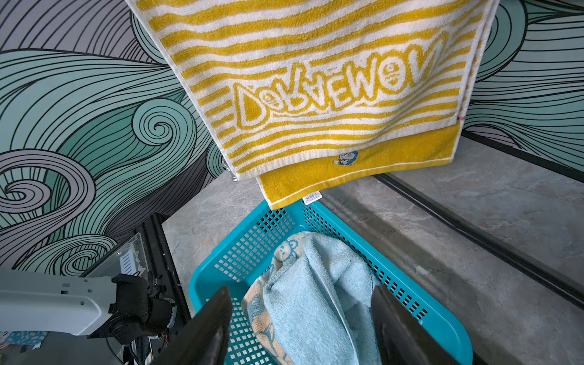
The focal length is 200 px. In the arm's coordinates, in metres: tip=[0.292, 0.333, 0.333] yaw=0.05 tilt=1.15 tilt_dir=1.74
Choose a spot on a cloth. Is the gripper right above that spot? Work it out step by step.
Cloth: pixel (313, 79)
Going straight down, the gripper lands at: (344, 335)
Offset right in the image ≈ 0.012 m, after correcting for the viewing angle (in raw pixels, the point is left of the landing spot)
Offset up in the image ≈ 0.224 m
Image right, in the arm's axes = (cos(yaw), sin(yaw)) = (cos(0.05), sin(0.05)) = (0.999, 0.050)
Image up, in the arm's axes = (-sin(yaw), cos(yaw)) = (-0.050, 0.999)
Move = offset right * image right + offset up * image up = 0.012 * (0.999, 0.050) + 0.224 * (-0.050, 0.999) = (0.001, 0.224) m
New position = tip + move = (0.292, 0.333) + (0.001, 0.224) = (0.293, 0.557) m
Distance to move = sqrt(0.001^2 + 0.224^2) = 0.224 m
Lined up (within 0.02 m)? 0.224 >= 0.02, so no
